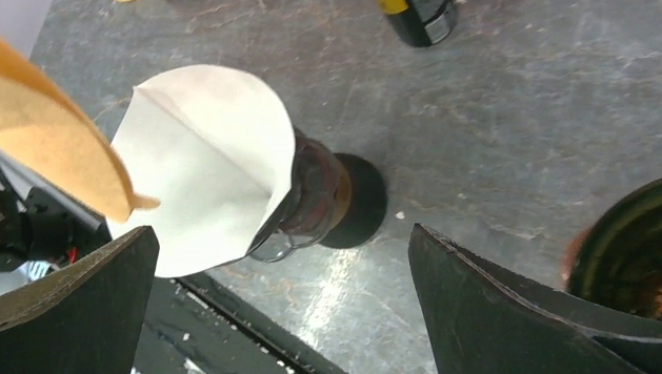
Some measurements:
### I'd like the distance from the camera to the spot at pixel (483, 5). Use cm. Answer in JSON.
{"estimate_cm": 41.4}

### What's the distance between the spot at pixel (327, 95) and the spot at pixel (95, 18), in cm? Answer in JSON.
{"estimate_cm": 39.7}

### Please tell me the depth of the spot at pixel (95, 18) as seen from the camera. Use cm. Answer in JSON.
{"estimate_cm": 61.5}

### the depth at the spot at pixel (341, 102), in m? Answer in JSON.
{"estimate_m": 0.453}

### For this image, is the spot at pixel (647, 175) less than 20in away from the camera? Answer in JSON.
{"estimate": true}

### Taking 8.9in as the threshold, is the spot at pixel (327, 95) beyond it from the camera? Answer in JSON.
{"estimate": true}

